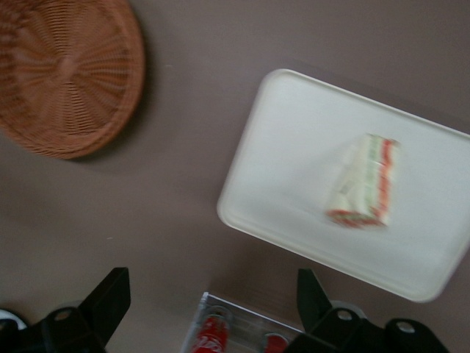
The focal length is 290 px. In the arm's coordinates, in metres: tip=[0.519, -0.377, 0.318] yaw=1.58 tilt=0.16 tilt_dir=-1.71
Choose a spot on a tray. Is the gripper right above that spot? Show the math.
Tray: at (305, 123)
Spot straight below the gripper: (258, 185)
Error right in the picture ≈ 0.074 m
Error up in the picture ≈ 0.098 m
Picture right, in the arm's axes = (cos(yaw), sin(yaw)) = (cos(1.58), sin(1.58)) = (-0.009, 1.000)
Picture up, in the arm's axes = (-sin(yaw), cos(yaw)) = (-1.000, -0.009)
Move = error right * picture right + error up * picture up = 0.074 * (-0.009, 1.000) + 0.098 * (-1.000, -0.009) = (-0.099, 0.073) m
Target = tip + move = (0.519, -0.377) + (-0.099, 0.073) = (0.420, -0.304) m
Distance to move = sqrt((-0.099)^2 + 0.073^2) = 0.123 m
Lined up (within 0.02 m)? 0.123 >= 0.02, so no
